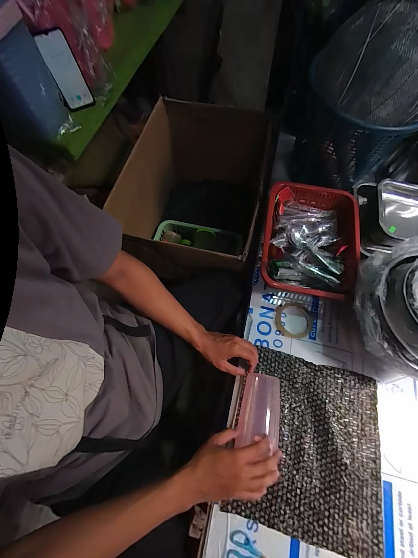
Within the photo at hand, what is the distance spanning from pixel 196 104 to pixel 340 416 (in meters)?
1.088

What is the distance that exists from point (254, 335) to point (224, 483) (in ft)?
1.049

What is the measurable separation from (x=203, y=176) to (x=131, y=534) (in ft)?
4.071

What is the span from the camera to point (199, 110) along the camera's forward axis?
0.929m

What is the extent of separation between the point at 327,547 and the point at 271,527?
0.112m

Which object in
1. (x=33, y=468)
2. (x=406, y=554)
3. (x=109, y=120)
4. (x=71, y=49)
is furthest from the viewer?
(x=109, y=120)

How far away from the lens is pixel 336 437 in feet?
1.828

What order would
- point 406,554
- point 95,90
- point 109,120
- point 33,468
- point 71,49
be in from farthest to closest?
point 109,120, point 95,90, point 71,49, point 406,554, point 33,468

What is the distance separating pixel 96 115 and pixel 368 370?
975 millimetres

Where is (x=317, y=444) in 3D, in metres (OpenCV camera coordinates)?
(0.245, 0.374, 0.554)

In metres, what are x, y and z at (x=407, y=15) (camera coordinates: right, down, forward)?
(0.350, -0.462, 0.432)

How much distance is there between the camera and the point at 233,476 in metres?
0.408

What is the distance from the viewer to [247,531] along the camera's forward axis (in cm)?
49.6

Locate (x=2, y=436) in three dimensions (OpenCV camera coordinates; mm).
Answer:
(-217, 165, 258)

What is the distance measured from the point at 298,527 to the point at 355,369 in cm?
35.3

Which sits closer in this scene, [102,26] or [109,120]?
[102,26]

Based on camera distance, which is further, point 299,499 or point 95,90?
point 95,90

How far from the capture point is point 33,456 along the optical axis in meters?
0.281

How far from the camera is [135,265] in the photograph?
1.507 feet

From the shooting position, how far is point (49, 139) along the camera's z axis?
616 millimetres

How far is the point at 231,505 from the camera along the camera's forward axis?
513 millimetres

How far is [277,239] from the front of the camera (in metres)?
0.690
